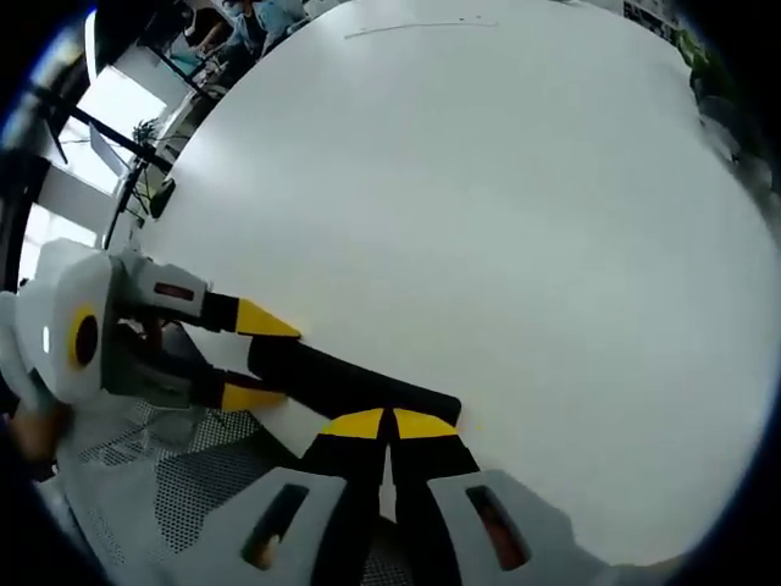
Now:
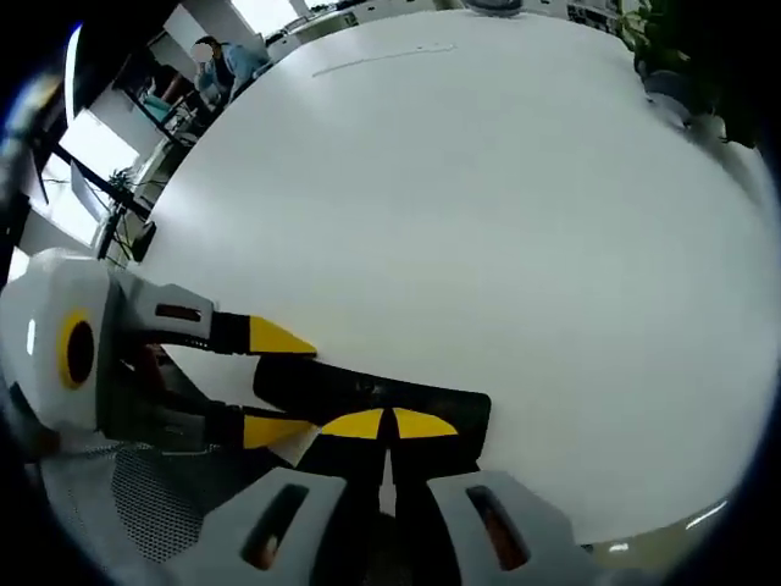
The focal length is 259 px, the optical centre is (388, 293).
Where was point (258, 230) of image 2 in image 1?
[267, 198]
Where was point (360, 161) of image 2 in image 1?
[376, 136]
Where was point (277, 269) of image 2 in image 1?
[279, 242]
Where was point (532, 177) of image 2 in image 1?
[558, 180]
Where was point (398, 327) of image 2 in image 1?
[383, 323]
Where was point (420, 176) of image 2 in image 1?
[435, 160]
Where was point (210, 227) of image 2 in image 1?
[224, 189]
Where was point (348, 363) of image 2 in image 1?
[331, 349]
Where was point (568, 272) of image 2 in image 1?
[574, 298]
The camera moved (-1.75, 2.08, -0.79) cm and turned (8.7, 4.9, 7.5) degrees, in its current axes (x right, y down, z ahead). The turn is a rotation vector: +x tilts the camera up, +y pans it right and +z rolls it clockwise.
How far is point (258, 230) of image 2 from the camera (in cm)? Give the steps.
Match in image 1: (267, 198)
Lens distortion: too large to triangulate
Depth by eye ≈ 22.9 cm
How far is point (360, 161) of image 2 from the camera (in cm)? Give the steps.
Match in image 1: (376, 136)
Lens distortion: too large to triangulate
Depth by eye ≈ 21.5 cm
